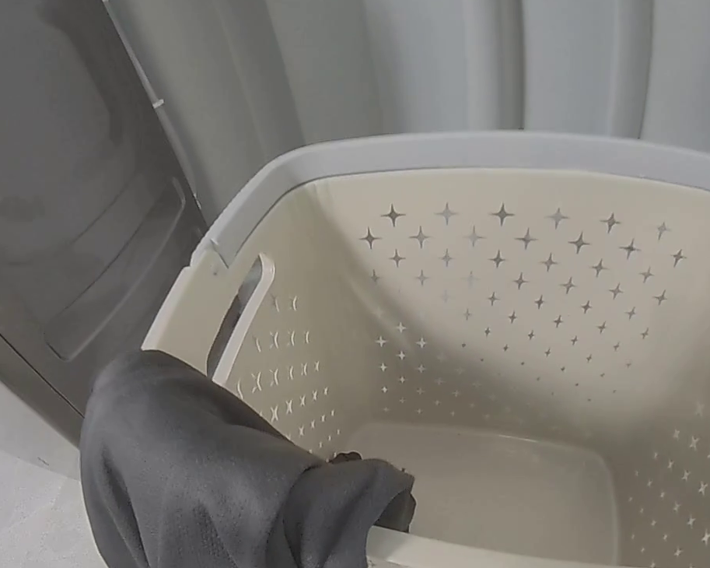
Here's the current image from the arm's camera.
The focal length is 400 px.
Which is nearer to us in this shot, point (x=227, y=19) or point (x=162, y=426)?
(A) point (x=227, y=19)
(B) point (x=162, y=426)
B
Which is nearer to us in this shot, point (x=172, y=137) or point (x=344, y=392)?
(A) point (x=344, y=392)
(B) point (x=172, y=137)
A
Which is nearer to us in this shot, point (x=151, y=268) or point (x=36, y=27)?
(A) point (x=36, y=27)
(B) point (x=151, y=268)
A
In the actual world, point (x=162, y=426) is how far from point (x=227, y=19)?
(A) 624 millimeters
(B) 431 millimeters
A
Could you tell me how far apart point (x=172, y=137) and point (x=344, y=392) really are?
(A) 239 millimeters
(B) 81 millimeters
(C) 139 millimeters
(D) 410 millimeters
D
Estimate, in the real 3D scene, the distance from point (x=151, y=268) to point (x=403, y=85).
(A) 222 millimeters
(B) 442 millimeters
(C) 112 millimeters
B
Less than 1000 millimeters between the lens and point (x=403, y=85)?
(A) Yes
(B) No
A
